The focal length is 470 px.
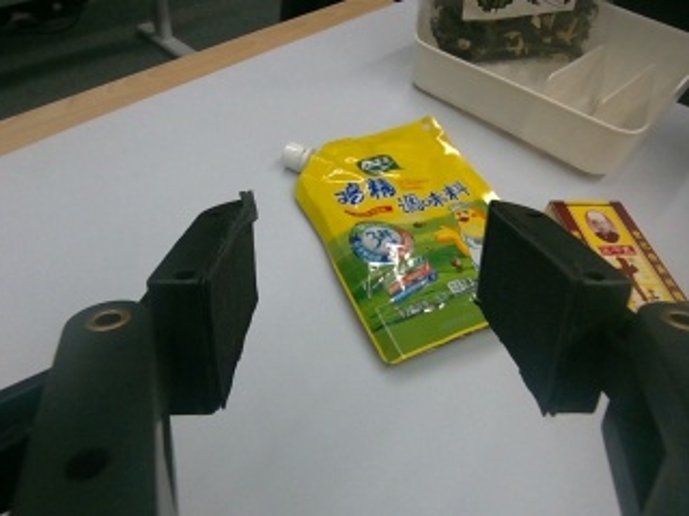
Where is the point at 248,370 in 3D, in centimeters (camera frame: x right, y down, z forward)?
(-5.3, 6.2, 25.8)

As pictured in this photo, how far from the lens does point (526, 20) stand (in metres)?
0.421

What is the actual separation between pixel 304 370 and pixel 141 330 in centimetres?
19.7

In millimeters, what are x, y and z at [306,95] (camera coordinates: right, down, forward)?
(-36, -157, 450)

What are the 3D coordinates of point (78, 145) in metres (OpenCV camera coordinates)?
(-0.210, -0.090, 0.366)

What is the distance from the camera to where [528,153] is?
1.403 feet

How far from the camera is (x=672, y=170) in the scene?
1.433 feet

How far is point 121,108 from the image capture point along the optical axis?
16.29 inches

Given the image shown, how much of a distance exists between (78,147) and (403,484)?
0.339m

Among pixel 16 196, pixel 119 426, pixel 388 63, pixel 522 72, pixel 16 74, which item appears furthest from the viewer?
pixel 16 74

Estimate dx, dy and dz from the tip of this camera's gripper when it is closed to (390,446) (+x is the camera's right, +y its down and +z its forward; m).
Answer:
(0.020, 0.101, 0.132)

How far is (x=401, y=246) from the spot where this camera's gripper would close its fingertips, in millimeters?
199

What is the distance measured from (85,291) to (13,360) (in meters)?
0.052

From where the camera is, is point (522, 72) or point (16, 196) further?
point (522, 72)

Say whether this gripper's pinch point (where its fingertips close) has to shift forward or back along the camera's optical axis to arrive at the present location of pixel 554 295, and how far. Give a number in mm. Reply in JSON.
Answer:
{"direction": "back", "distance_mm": 25}

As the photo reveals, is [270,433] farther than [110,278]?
No

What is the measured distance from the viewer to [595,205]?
352 millimetres

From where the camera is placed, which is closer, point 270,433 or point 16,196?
point 270,433

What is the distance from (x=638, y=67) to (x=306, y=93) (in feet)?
1.048

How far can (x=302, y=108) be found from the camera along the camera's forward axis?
1.425 feet

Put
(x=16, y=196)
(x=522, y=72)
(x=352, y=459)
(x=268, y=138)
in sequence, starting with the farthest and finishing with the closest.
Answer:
(x=522, y=72) → (x=268, y=138) → (x=16, y=196) → (x=352, y=459)

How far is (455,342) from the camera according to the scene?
0.936 feet

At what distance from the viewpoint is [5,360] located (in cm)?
24.5

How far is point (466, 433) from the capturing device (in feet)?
0.815

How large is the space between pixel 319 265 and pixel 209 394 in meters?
0.232

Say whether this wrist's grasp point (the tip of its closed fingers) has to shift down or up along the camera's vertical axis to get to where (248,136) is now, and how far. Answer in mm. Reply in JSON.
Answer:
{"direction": "up", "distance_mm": 99}
